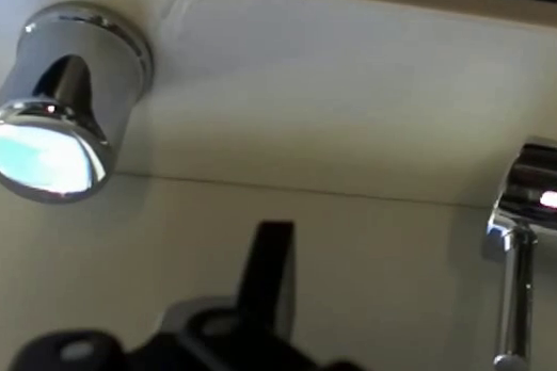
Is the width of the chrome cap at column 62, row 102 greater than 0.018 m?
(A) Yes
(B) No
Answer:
A
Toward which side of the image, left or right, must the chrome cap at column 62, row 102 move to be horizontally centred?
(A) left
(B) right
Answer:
B
